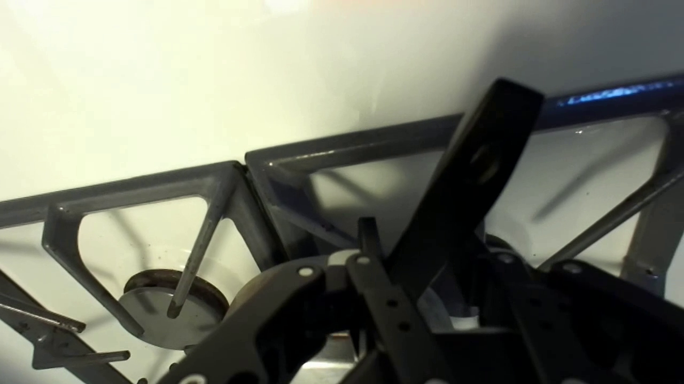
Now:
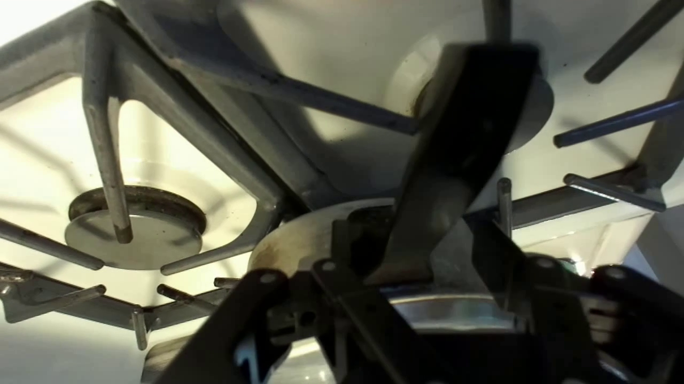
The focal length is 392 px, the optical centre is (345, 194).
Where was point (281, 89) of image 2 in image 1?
[331, 235]
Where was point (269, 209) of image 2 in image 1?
hidden
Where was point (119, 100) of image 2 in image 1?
[222, 218]
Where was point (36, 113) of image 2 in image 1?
[150, 209]
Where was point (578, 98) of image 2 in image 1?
hidden
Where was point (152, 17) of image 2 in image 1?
[267, 179]
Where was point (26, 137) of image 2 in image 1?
[134, 222]
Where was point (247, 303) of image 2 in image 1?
on the gripper
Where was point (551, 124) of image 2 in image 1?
hidden
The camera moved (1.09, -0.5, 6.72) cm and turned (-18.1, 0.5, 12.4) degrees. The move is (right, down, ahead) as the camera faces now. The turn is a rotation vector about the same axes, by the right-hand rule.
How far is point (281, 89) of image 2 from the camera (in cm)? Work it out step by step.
Same point in image 1: (331, 235)
Lens distortion: small
Corrected for the turn = (331, 235) rotated by (18.1, -0.5, -12.4) degrees = (323, 113)
Parallax in x = 323 - 281 = 42 px
Pixels from centre = 323 - 345 = -22 px
Depth = (focal length · move right - pixels from centre · move ahead) / parallax = (392 · 1.09 - (-22) · 6.72) / 42 = (427.28 - (-147.84)) / 42 = 575.12 / 42 = 13.7 cm
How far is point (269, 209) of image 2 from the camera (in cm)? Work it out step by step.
Same point in image 1: hidden, so can't triangulate
Depth by eye ≈ 22.8 cm
